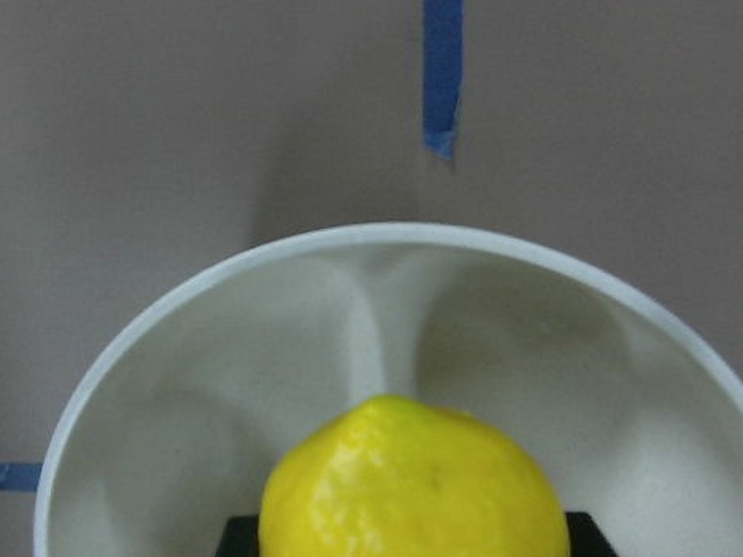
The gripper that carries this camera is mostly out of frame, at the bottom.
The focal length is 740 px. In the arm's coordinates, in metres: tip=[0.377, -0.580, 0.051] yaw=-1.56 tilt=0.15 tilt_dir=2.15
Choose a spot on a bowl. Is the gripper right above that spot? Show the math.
Bowl: pixel (496, 326)
Where the gripper would land: (406, 551)
Error right in the image ≈ 0.021 m
Error up in the image ≈ 0.038 m
Image right, in the arm's axes = (cos(yaw), sin(yaw)) = (cos(-1.56), sin(-1.56)) = (0.011, -1.000)
Image up, in the arm's axes = (-sin(yaw), cos(yaw)) = (1.000, 0.011)
Move = error right × image right + error up × image up = 0.021 × (0.011, -1.000) + 0.038 × (1.000, 0.011) = (0.038, -0.021) m
New position = tip + move = (0.377, -0.580) + (0.038, -0.021) = (0.415, -0.601) m
Distance to move = √(0.038² + (-0.021)²) = 0.043 m
Lined up (within 0.02 m)? 0.043 ≥ 0.02, so no
